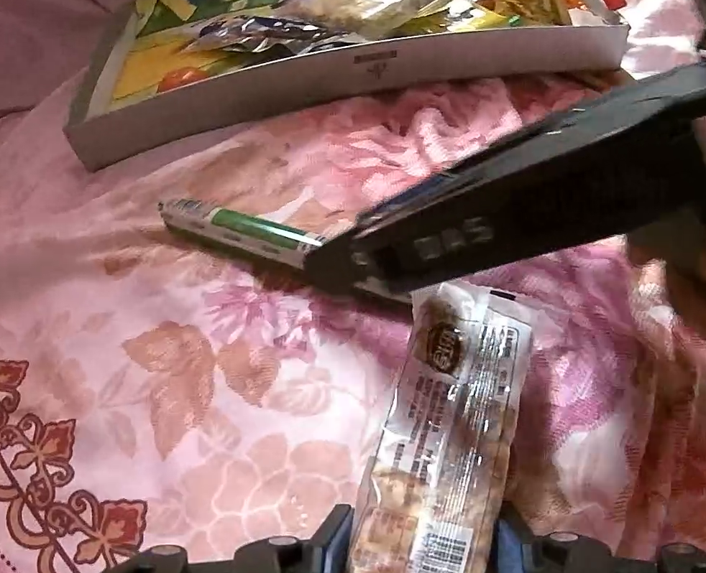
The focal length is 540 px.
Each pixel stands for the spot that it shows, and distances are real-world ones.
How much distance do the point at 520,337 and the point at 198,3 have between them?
17.58 inches

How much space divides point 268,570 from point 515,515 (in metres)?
0.07

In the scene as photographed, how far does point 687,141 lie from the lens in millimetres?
89

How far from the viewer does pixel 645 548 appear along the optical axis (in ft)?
0.44

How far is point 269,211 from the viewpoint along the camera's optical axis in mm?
252

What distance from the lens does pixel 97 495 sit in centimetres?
17.1

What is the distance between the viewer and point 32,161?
1.052ft

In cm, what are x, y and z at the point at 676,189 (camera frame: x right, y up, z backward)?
(6.4, 2.3, -9.3)

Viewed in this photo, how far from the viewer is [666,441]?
158mm

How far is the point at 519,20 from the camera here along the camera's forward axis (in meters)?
0.30

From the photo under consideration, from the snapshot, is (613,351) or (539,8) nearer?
(613,351)

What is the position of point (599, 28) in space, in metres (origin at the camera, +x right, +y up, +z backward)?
(0.143, 0.169, -0.279)

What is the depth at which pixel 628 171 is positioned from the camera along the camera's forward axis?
9.6 cm

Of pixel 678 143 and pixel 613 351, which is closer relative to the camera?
pixel 678 143

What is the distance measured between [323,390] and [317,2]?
0.883 ft

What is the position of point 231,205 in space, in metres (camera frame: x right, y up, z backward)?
(-0.060, 0.041, -0.256)

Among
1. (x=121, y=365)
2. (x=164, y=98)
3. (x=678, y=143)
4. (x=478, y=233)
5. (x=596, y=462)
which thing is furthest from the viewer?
(x=164, y=98)

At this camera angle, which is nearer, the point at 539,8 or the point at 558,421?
the point at 558,421

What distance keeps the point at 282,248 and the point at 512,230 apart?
0.12 meters

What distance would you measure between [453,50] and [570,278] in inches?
6.23

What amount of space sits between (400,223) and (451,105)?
0.20 metres

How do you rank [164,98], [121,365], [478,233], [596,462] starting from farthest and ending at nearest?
[164,98] → [121,365] → [596,462] → [478,233]

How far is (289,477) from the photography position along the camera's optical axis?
16.9 centimetres
